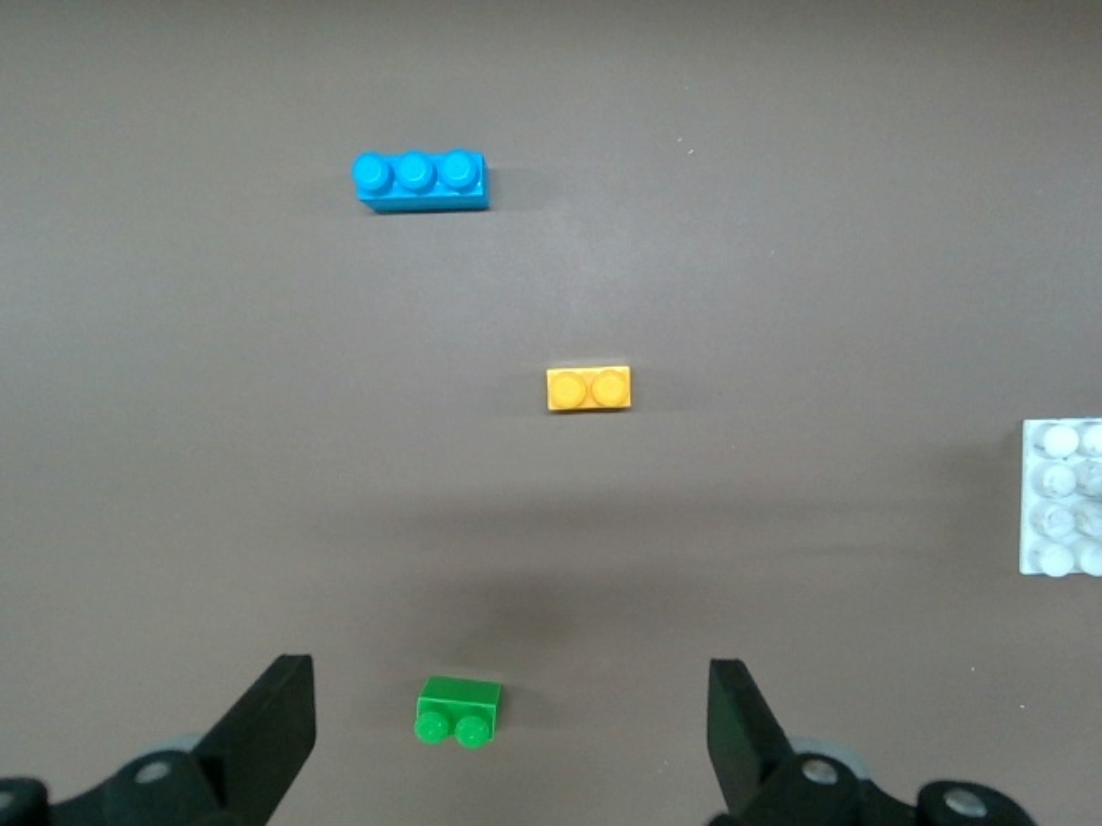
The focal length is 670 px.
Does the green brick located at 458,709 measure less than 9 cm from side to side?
Yes.

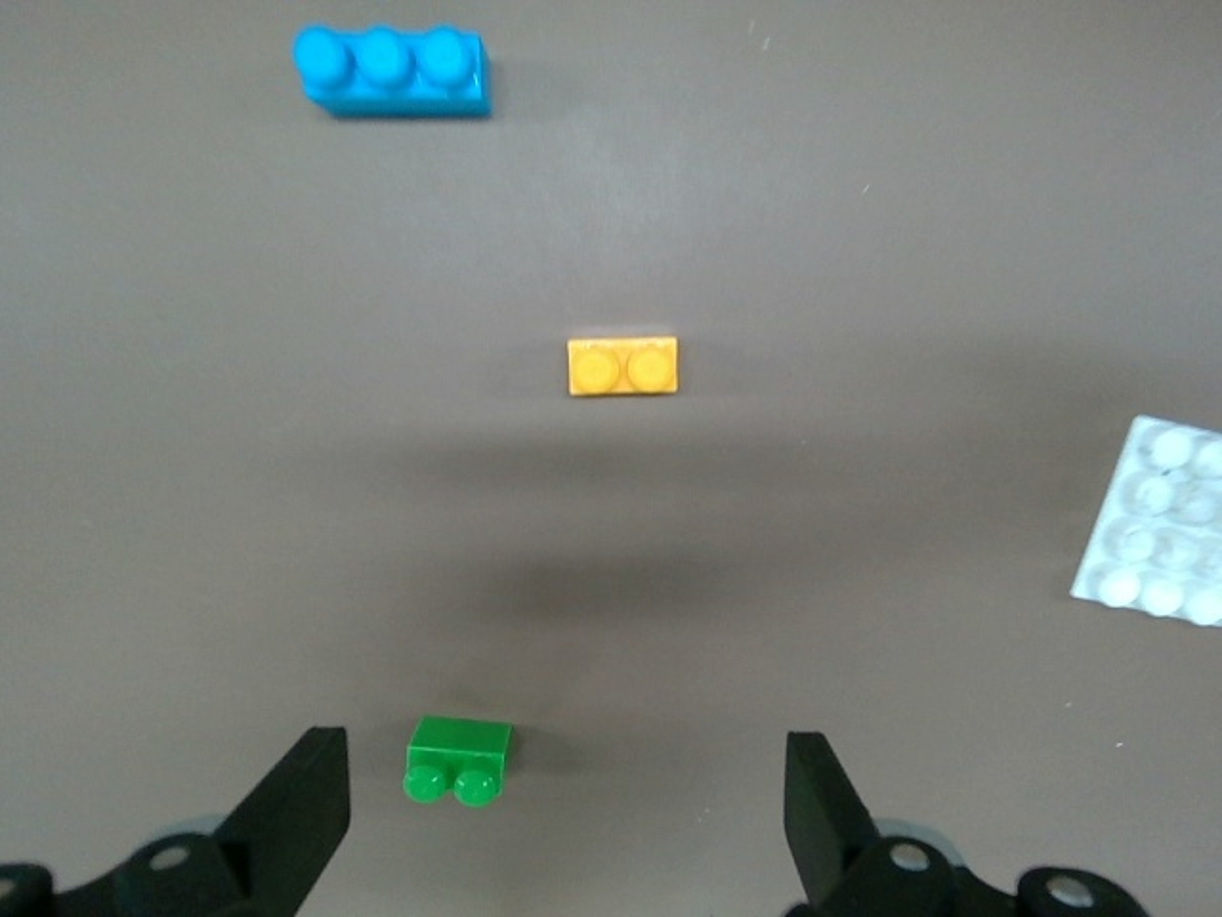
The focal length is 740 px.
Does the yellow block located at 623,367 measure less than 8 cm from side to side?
Yes.

